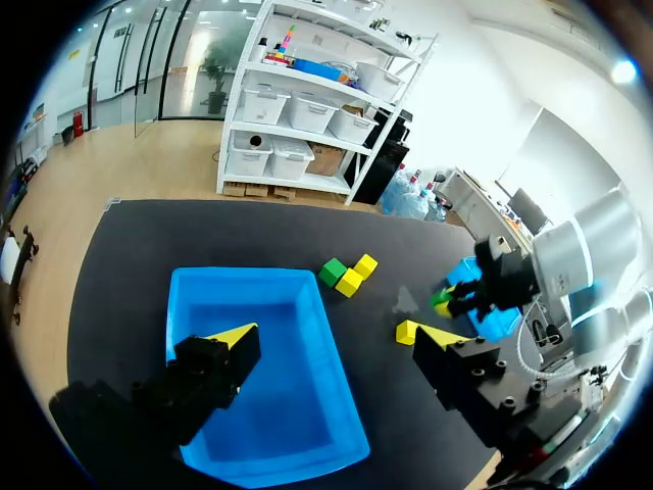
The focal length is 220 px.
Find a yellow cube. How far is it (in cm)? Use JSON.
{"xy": [350, 281], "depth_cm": 33.5}
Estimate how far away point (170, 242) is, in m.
0.270
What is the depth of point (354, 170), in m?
1.837
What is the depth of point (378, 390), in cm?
25.4
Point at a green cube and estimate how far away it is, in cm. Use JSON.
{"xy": [334, 270], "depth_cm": 33.9}
